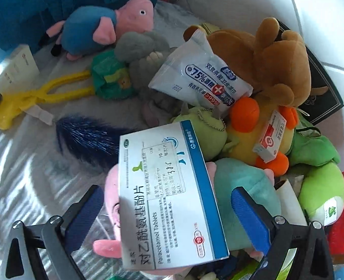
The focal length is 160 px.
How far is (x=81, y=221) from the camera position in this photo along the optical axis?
0.072 meters

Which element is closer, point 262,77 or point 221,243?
point 221,243

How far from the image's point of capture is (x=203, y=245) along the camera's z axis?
3.13 inches

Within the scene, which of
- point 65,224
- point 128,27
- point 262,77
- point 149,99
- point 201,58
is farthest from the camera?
point 128,27

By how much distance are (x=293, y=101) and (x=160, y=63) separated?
0.165 meters

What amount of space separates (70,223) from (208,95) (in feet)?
0.539

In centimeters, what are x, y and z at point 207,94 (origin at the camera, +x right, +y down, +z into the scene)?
(3.8, -4.9, 15.9)

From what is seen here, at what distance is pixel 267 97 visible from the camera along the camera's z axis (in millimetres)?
163

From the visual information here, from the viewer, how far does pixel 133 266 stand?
76 mm

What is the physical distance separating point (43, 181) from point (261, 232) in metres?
0.236

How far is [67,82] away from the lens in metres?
0.205

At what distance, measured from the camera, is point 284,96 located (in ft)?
0.431

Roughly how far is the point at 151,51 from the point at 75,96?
132mm

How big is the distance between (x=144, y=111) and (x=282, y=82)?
18.1cm

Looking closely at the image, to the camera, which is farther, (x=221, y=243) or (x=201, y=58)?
(x=201, y=58)

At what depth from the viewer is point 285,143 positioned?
0.633 ft

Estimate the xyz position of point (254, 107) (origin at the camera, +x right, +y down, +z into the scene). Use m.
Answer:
(0.100, -0.039, 0.166)

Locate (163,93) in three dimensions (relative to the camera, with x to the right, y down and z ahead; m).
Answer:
(-0.009, -0.055, 0.180)

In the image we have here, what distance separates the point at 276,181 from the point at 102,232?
0.226 meters

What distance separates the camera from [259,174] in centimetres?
13.6

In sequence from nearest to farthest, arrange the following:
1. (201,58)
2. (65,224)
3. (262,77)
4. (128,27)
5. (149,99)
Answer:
(65,224) < (201,58) < (262,77) < (149,99) < (128,27)

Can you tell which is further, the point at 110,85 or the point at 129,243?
the point at 110,85

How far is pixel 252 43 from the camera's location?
6.10 inches
